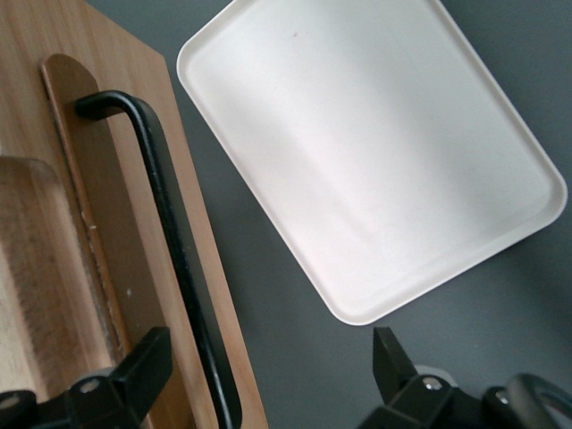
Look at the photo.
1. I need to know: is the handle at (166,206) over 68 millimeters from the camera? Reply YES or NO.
YES
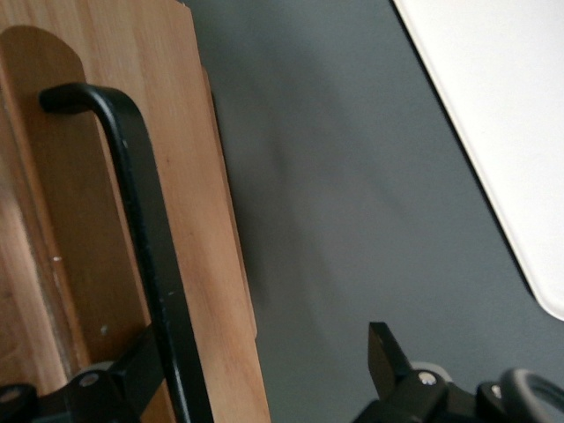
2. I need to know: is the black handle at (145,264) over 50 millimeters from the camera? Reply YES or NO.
YES
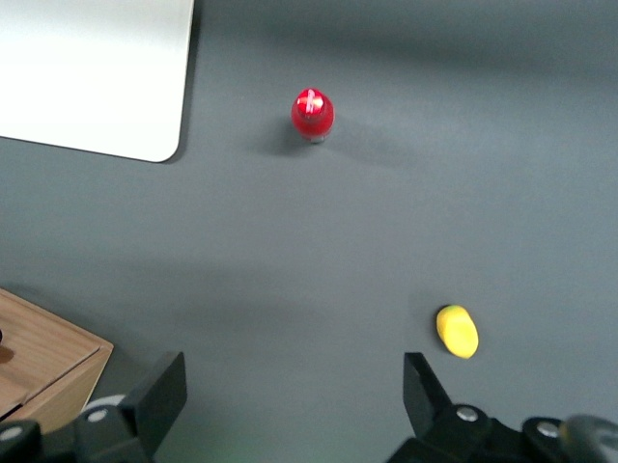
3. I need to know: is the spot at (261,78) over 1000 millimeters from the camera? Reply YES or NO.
NO
